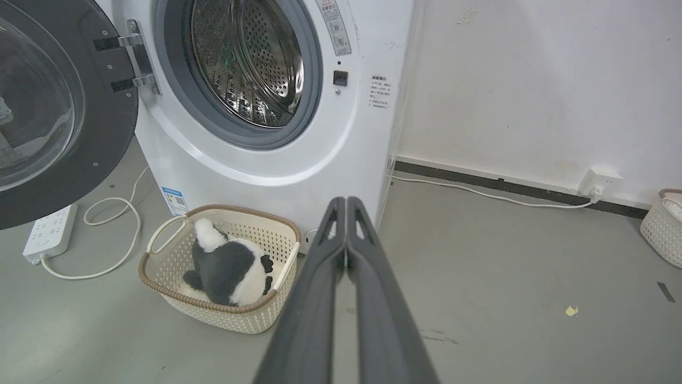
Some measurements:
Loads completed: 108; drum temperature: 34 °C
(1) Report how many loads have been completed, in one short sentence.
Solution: 108 loads have been completed.
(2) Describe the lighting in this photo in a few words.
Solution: Fairly even indoor lighting
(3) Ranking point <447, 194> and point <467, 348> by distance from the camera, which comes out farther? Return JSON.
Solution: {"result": "point <447, 194>"}
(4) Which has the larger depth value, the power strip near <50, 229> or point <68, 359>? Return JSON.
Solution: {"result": "power strip near <50, 229>"}
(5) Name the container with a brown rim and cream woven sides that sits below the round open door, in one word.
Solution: Basket
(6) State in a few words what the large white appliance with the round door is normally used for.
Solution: Washing clothes
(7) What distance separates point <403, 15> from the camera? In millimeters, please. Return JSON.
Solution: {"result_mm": 328}
